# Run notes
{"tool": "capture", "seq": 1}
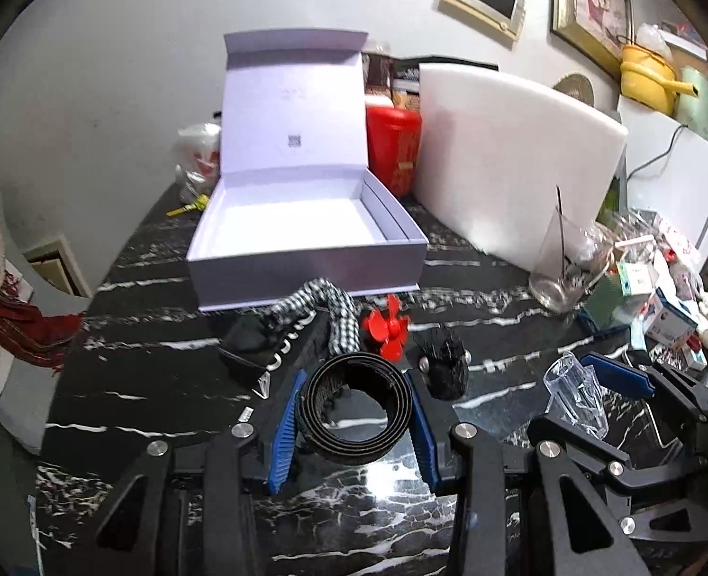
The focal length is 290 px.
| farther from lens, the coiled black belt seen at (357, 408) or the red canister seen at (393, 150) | red canister |
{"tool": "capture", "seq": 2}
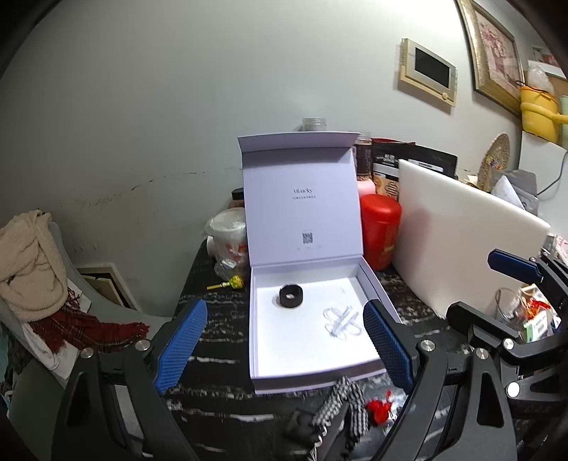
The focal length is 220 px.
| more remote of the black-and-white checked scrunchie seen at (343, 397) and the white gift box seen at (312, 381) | white gift box |
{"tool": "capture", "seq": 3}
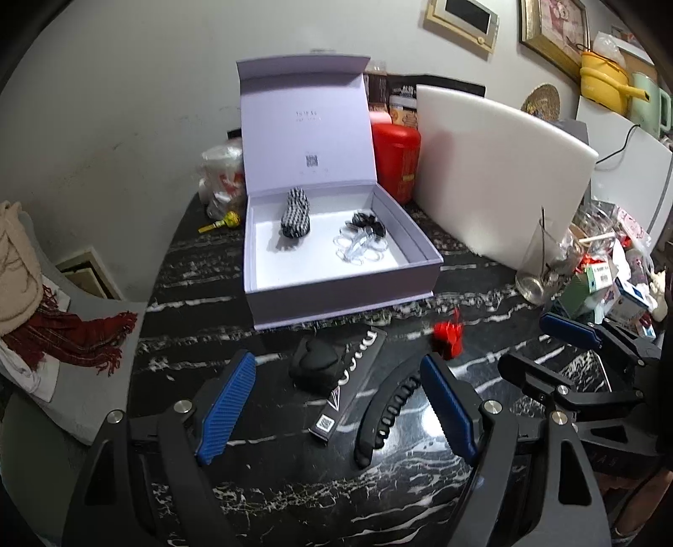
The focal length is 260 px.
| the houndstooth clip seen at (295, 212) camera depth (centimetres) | 36 |
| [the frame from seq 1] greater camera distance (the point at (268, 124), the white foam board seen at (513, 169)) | point at (268, 124) |
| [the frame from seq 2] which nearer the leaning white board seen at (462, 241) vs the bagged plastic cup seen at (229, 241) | leaning white board |
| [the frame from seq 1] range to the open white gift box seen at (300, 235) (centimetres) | 36 |
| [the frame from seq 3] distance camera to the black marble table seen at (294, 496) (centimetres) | 16 |
